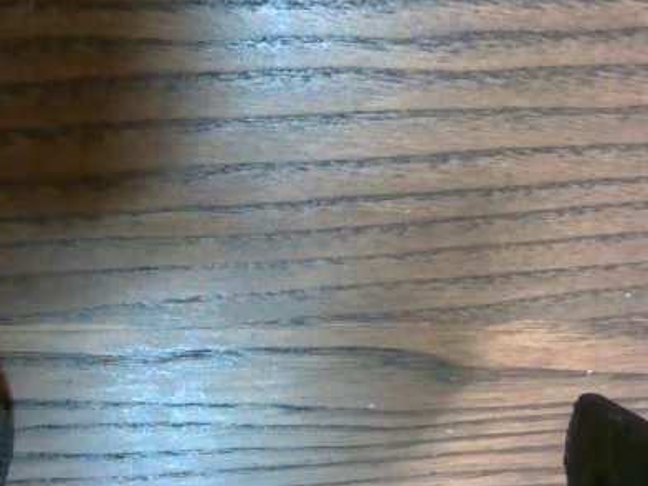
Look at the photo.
If I'm looking through this camera, how far away is the point at <19, 22> (cm)? Return JSON. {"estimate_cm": 7.3}
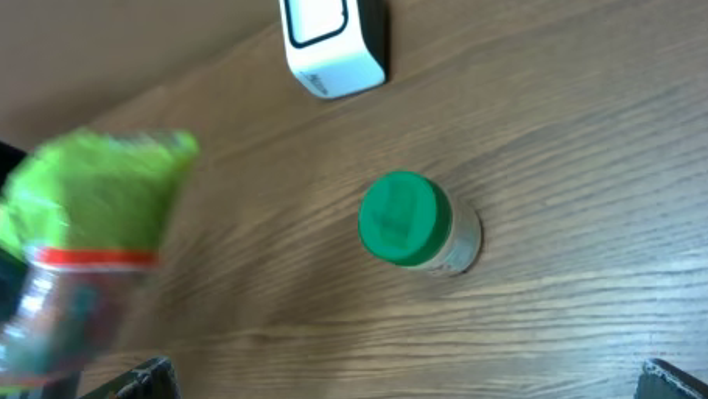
If I'm looking through this camera, how far away is the point at <431, 270> (cm)? Return JSON. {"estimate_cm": 37.6}
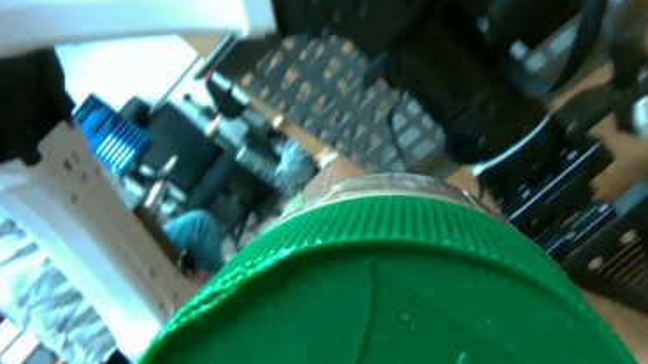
If I'm looking through this camera, how far away is the point at <216, 305> (cm)? Return JSON. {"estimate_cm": 6.4}
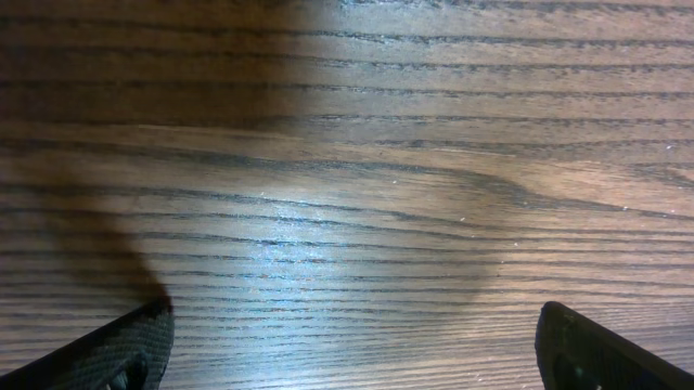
If I'm looking through this camera, how far away is the point at <125, 77> (cm)? Return JSON. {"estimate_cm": 6.8}
